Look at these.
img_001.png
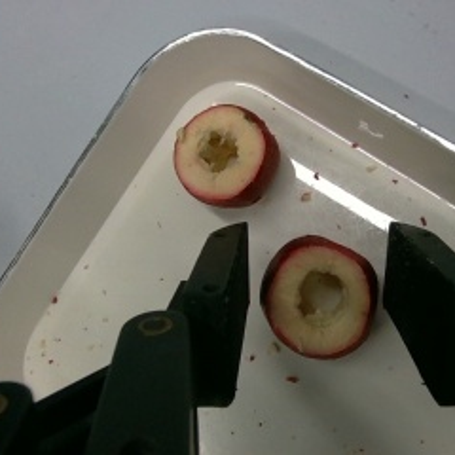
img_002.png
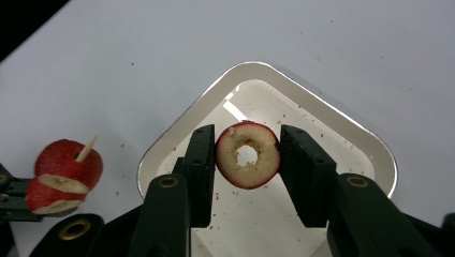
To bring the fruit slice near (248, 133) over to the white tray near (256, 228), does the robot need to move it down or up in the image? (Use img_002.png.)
down
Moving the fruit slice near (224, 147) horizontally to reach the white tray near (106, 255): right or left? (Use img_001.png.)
left
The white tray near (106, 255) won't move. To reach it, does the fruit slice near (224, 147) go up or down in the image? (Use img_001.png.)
down
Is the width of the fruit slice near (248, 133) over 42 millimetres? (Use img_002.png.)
no
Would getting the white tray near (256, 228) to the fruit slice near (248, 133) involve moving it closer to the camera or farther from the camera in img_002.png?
closer
